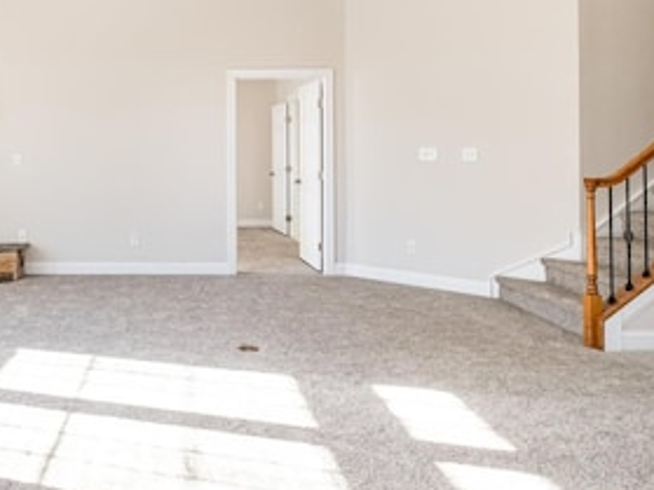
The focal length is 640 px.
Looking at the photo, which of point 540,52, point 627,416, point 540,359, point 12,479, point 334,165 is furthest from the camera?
point 334,165

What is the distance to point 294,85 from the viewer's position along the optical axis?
28.3 ft

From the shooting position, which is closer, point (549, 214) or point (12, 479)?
point (12, 479)

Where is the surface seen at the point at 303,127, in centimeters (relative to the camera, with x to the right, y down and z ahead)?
(-29, -134, 734)

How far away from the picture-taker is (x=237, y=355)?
4.09 meters

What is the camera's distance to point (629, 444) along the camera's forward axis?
323 cm

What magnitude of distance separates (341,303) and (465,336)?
1.11 meters

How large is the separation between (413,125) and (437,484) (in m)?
4.10

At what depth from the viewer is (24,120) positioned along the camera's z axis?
19.6 ft

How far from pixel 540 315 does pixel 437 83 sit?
2146mm

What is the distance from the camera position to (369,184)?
6.56 metres

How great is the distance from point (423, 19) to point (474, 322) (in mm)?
2747

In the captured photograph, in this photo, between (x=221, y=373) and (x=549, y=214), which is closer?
(x=221, y=373)

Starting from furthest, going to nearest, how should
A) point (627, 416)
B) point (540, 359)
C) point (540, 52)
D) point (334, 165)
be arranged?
point (334, 165) > point (540, 52) > point (540, 359) > point (627, 416)

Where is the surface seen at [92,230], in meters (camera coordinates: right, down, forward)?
(-2.39, -0.13, 6.27)

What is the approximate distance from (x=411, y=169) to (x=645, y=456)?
11.8 feet

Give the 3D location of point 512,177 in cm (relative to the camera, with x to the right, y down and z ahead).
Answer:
(148, -61, 592)

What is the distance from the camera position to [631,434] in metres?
3.33

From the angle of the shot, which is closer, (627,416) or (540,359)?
(627,416)

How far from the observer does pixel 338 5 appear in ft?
21.3

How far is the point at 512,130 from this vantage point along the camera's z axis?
5.85m

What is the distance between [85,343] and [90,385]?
78cm

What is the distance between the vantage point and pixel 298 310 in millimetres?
5291
